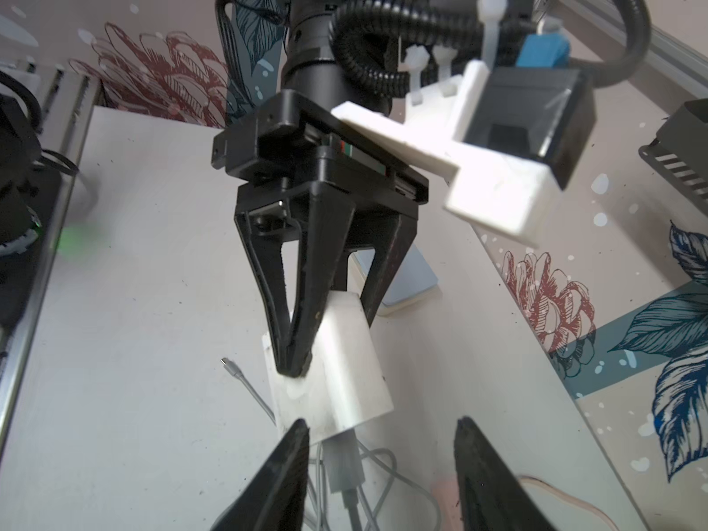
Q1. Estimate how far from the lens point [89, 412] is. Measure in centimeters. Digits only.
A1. 29.5

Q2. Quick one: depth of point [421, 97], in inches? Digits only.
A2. 4.5

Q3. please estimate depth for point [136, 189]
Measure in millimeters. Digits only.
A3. 442

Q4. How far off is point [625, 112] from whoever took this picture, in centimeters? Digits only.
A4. 47.6

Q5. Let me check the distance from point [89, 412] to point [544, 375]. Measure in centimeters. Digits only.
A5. 63.1

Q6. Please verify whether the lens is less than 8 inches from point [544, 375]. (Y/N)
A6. N

